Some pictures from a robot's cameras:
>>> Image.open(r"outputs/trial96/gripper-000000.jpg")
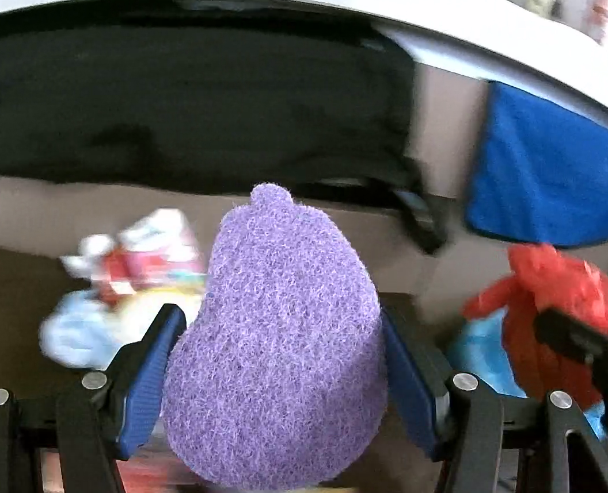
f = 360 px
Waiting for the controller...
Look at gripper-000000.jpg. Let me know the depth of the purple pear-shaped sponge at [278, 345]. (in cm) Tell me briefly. Maybe 9.8 cm.
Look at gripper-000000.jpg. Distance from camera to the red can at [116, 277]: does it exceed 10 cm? yes
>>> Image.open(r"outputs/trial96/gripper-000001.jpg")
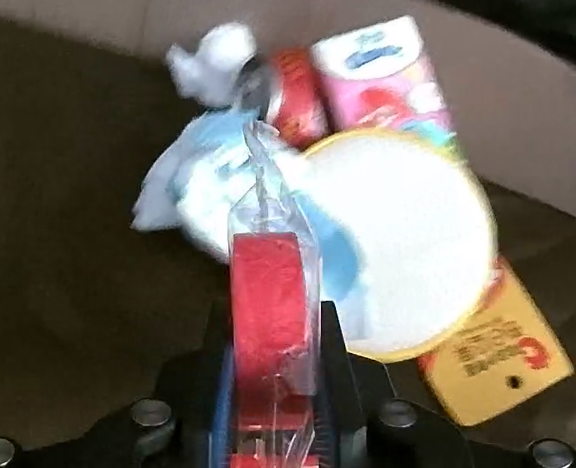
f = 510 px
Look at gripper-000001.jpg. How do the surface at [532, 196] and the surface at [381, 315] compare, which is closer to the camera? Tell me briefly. The surface at [381, 315] is in front.
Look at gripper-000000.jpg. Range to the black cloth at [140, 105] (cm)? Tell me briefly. Its depth is about 25.2 cm.
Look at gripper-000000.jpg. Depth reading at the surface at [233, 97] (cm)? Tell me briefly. Estimated at 26.6 cm.
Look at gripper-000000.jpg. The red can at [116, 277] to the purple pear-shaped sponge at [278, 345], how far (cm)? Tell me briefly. Roughly 23.3 cm in a straight line.
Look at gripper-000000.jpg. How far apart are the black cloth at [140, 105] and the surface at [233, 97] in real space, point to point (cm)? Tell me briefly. About 7.8 cm.
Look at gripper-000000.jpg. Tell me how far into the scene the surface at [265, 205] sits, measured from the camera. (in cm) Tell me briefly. The surface at [265, 205] sits about 12.9 cm away.
